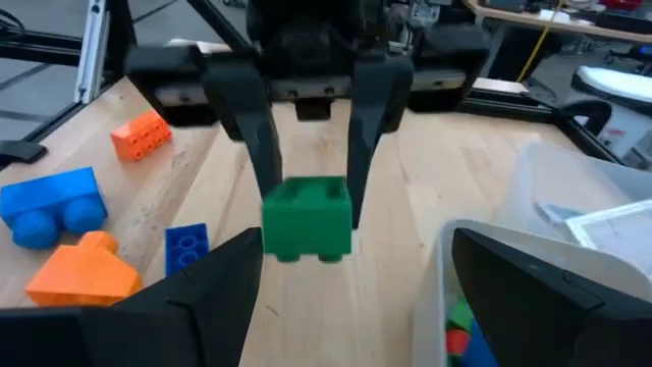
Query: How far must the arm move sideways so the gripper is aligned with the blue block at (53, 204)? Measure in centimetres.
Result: My estimate is 22.7cm to the left.
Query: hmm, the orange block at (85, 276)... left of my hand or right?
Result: Going by the photo, left.
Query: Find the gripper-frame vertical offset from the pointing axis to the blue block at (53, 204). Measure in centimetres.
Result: Move 4.9cm down.
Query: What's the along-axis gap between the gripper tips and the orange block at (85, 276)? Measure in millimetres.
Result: About 82mm, forward only.
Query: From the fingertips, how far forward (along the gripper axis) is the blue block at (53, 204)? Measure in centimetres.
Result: Approx. 13.9cm.
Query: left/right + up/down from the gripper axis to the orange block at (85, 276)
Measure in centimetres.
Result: It's 16.9cm to the left and 7.4cm down.
